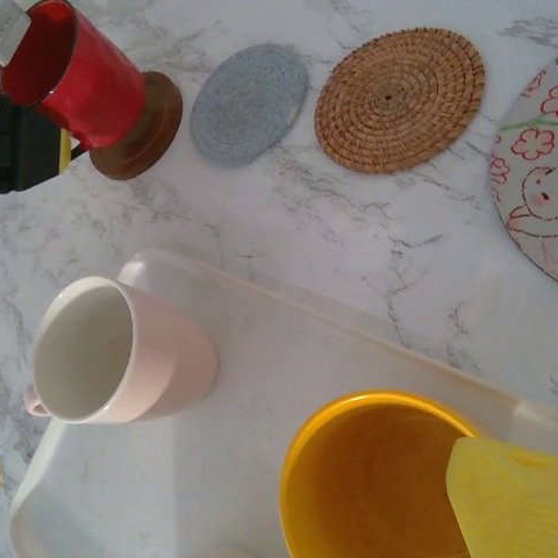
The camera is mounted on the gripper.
Sideways, where's the floral coaster near (541, 162) compared to the fingertips? (Unit: cm) Round it. Digits only. Positive means right.
17
In its own camera frame, must the tool tip rise or drop to point straight at the brown coaster near (399, 99)?
up
How much higher or lower than the tool line is the floral coaster near (541, 162), as seen by the wrist camera? (Unit: cm) Round it. Digits only. Positive means down.
-3
The yellow cup near (363, 494) within 12 cm of the fingers' ends? Return a boolean.
False
What lateral correction lines the TCP up with the brown coaster near (399, 99)? (Unit: cm) Round it. Digits only. Use signs: + is right.
12
Compute the distance between the fingertips and the red cup near (69, 72). (Unit: cm) Round it. Digits only.
32
